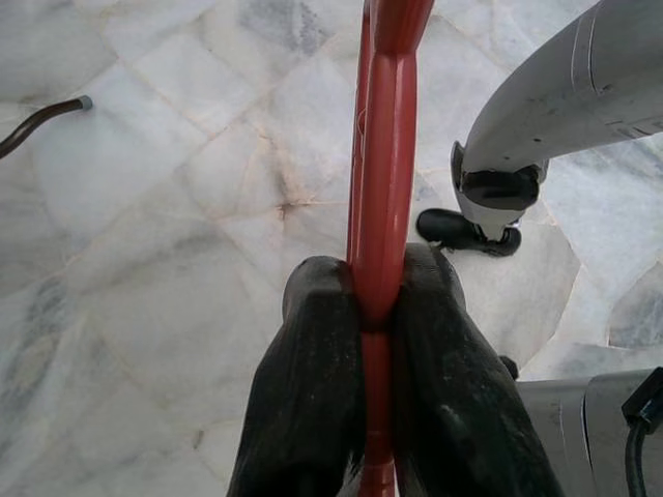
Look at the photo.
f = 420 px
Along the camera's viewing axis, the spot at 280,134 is 33.4 in out.
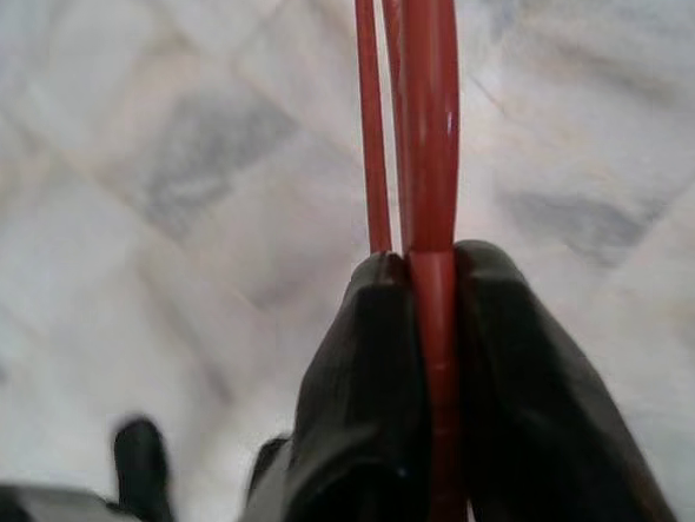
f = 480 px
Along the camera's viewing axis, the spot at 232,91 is 27.2 in out.
